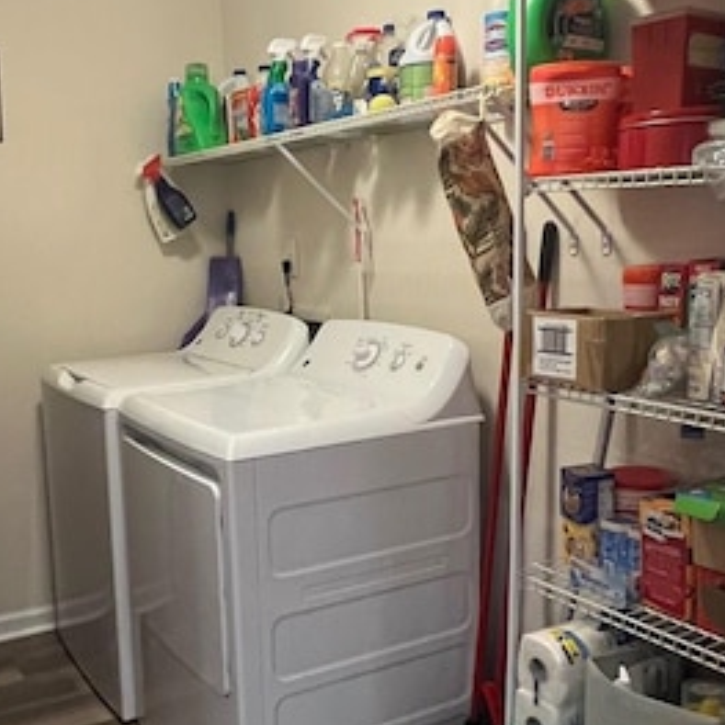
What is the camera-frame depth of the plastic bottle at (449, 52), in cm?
206.6
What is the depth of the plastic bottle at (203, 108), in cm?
294.7
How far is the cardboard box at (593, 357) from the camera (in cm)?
155.5
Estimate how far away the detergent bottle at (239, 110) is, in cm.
275.4
